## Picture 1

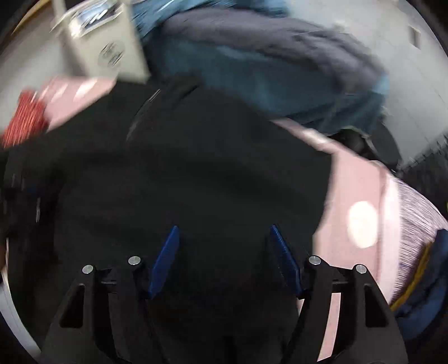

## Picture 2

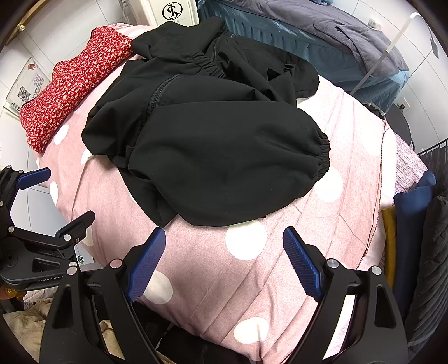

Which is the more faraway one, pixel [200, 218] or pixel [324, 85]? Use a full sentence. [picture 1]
Of pixel [200, 218] and pixel [324, 85], the more remote from the camera is pixel [324, 85].

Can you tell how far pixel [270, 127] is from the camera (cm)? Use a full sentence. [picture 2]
The range from the camera to pixel [270, 127] is 18.8 cm.

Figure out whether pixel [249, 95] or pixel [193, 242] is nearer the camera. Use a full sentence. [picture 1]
For pixel [193, 242] versus pixel [249, 95], closer to the camera is pixel [193, 242].

